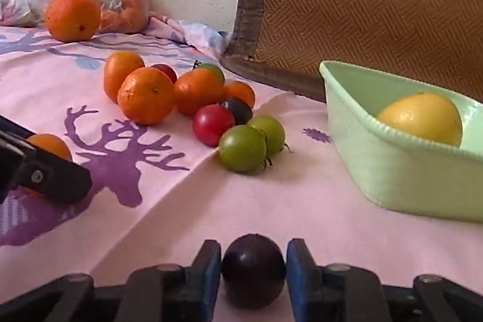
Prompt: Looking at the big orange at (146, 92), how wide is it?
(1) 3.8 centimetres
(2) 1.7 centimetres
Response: (1)

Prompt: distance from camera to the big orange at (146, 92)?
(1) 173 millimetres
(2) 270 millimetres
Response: (2)

